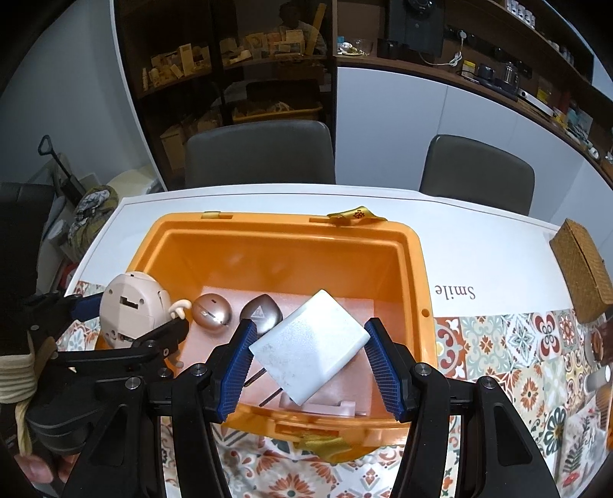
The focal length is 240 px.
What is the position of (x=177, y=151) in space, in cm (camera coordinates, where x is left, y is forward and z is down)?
(65.2, 93.9, -55.3)

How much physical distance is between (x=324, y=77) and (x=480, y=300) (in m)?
1.278

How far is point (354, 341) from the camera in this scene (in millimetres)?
101

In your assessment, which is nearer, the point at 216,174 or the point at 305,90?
the point at 216,174

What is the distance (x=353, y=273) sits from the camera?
270mm

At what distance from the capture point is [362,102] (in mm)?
639

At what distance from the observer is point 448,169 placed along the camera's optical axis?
443 mm

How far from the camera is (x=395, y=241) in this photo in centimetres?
22.4

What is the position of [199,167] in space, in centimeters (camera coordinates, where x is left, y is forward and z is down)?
(28.0, 51.4, -24.3)

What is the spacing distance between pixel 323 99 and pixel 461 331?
1077 millimetres

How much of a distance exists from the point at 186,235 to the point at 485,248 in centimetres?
51.9

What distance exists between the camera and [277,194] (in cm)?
48.6

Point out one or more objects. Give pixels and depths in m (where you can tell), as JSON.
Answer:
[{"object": "patterned tile mat", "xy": [509, 344]}, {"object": "white square block", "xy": [310, 344], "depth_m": 0.100}, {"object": "woven brown box", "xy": [582, 272]}, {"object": "round rose-gold gadget", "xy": [211, 313], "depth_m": 0.284}, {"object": "grey teardrop-shaped gadget", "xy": [261, 313], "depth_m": 0.283}]

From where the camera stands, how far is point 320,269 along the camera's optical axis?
0.887 ft

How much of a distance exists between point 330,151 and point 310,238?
36.2 centimetres

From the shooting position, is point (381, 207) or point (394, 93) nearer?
point (381, 207)

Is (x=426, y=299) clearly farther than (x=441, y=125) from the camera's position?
No

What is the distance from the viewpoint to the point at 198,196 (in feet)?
1.648
